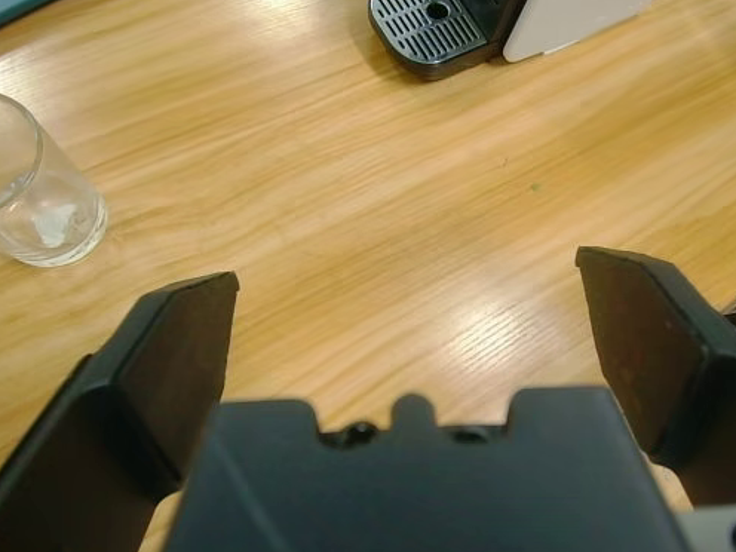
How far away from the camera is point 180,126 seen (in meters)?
0.338

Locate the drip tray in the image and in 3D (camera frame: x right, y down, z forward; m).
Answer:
(435, 18), at (0.054, -0.204, 0.362)

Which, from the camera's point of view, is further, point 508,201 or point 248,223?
point 508,201

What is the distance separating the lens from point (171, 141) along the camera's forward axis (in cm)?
33.3

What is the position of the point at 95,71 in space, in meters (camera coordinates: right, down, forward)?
(-0.196, -0.147, 0.343)

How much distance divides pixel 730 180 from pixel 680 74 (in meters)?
0.112

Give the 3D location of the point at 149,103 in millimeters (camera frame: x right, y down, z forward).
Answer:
(-158, -124, 340)

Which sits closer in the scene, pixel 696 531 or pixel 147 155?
pixel 696 531

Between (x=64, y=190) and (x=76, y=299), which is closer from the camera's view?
(x=64, y=190)

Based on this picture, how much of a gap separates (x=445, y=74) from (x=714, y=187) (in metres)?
0.260

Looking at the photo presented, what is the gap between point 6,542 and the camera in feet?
0.186

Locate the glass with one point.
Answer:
(6, 183)

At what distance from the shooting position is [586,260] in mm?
111

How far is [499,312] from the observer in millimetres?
323

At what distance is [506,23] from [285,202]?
8.63 inches

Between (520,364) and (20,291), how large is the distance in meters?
0.336

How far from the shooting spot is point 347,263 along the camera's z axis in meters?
0.321

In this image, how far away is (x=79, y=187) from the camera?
0.271 metres

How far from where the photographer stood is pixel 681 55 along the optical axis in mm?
417
